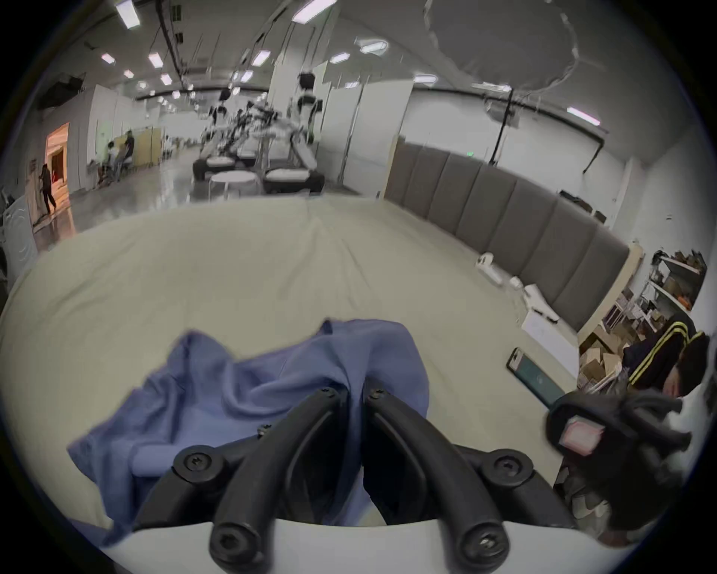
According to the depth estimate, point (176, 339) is 21 centimeters from the camera.
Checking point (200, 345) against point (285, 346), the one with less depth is point (200, 345).
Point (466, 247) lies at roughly 74 centimeters from the camera.
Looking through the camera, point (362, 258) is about 48 centimeters away.
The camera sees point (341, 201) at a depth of 88 centimeters.
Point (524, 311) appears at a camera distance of 46 centimeters.
